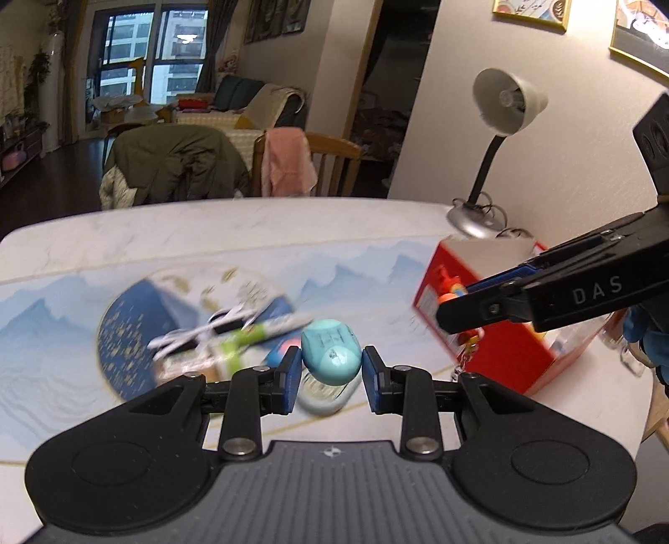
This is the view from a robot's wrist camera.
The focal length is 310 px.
(1) distance from the pink cloth at 289,160 to the teal oval eraser at 331,351? Use centimeters. Number only.
Solution: 110.4
(2) Which of the correction tape at 324,393 and the teal oval eraser at 331,351 is at the greater distance from the camera?
Solution: correction tape
(3) The correction tape at 324,393 from the spot at pixel 478,323, distance? Use centimeters. Number only.
Solution: 19.2
(4) Tell me: the spot at pixel 478,323 or the pink cloth at 289,160, which is nearer the camera?
Solution: spot at pixel 478,323
(5) In terms of depth, which comes first from the camera: the spot at pixel 174,473 or the spot at pixel 206,121?
Solution: spot at pixel 174,473
(6) What's the front-to-back distance from the spot at pixel 206,162 to the spot at pixel 259,82, relative to the camera? Use centimeters. Number only.
Solution: 140.8
